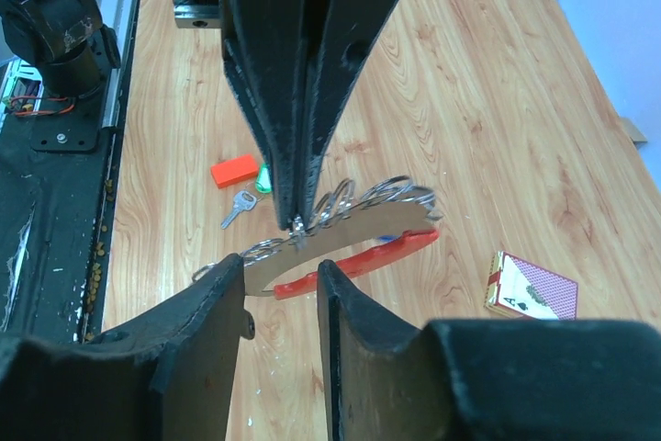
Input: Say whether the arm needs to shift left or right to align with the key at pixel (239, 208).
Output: left
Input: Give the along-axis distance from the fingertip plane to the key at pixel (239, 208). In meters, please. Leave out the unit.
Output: 0.211
